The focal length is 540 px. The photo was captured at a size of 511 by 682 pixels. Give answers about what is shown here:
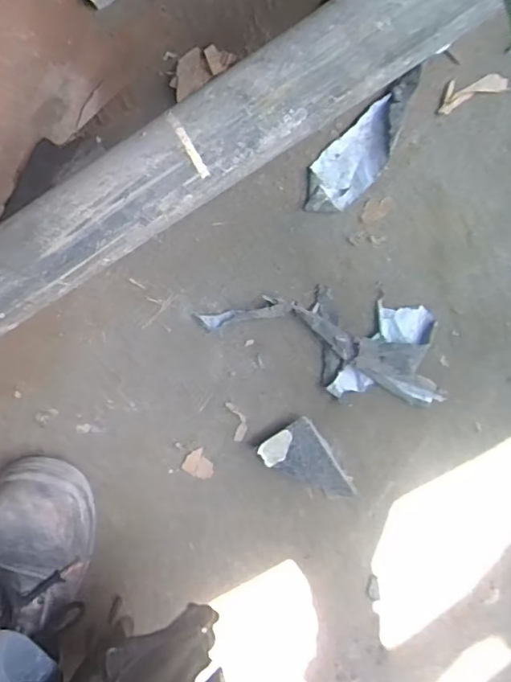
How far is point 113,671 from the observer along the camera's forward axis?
1.244ft

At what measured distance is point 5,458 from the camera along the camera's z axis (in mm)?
527

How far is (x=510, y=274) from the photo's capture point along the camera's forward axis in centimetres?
50.2

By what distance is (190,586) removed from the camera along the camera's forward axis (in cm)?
54.1

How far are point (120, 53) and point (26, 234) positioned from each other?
0.925 feet

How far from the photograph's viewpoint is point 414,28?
9.97 inches

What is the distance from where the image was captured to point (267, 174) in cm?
48.1

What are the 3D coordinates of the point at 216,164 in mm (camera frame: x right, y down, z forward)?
(-19, -86, 265)

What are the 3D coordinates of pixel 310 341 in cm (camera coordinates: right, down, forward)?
(5.2, 0.0, 51.2)

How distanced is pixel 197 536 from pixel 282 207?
1.074 feet

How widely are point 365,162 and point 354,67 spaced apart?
235 mm

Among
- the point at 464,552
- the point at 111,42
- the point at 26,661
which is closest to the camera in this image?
the point at 26,661

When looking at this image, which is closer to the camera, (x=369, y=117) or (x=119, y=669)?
(x=119, y=669)

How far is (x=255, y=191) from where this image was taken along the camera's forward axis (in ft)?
1.581

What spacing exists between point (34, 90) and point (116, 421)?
30.7 centimetres

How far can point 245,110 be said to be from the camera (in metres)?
0.257

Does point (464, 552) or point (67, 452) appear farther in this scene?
point (464, 552)

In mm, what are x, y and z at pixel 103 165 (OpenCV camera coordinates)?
(-75, -86, 266)

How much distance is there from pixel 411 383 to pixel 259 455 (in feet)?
0.518

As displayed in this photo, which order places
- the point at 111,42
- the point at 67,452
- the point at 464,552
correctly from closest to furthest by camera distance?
the point at 111,42, the point at 67,452, the point at 464,552

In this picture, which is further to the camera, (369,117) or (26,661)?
(369,117)

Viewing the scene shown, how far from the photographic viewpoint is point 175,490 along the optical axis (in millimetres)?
532

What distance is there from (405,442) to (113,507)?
0.291 m
